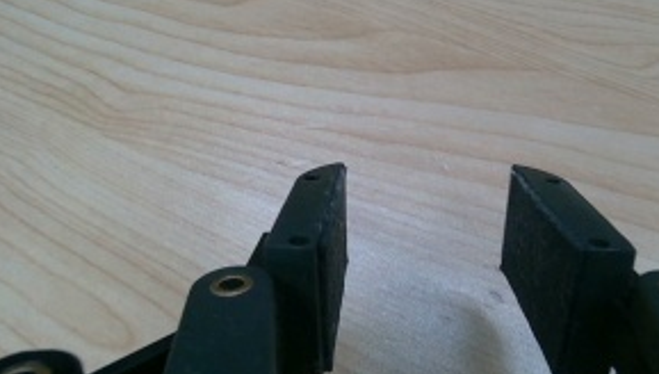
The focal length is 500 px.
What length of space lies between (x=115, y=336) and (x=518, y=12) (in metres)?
0.170

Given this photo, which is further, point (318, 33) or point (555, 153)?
point (318, 33)

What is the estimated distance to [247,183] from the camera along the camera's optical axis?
5.72 inches

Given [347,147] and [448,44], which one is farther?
[448,44]

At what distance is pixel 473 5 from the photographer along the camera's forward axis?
18.7cm

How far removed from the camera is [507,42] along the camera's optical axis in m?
0.173

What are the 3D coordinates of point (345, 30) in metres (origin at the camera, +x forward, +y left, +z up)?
(0.184, -0.006, 0.058)

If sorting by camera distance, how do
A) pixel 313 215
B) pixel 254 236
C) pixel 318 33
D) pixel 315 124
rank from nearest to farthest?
pixel 313 215
pixel 254 236
pixel 315 124
pixel 318 33

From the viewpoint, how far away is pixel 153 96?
0.171m

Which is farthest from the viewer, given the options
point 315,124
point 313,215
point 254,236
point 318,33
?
point 318,33

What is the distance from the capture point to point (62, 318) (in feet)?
0.415

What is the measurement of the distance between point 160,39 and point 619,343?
17.7 centimetres

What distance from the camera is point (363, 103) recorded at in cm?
16.0

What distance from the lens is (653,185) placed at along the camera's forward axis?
0.132m

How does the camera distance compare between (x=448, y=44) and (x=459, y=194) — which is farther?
(x=448, y=44)

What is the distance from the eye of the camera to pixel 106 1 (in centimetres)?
20.6

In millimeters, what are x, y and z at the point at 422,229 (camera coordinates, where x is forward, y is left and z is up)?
(131, -25, -11)

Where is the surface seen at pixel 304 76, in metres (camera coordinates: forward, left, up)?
(0.170, 0.008, 0.038)

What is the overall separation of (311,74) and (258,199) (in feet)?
0.174

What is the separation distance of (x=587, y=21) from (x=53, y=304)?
0.194m

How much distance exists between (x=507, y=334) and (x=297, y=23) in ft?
0.437

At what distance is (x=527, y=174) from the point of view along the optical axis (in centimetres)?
9.1

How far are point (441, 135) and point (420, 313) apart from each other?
58mm
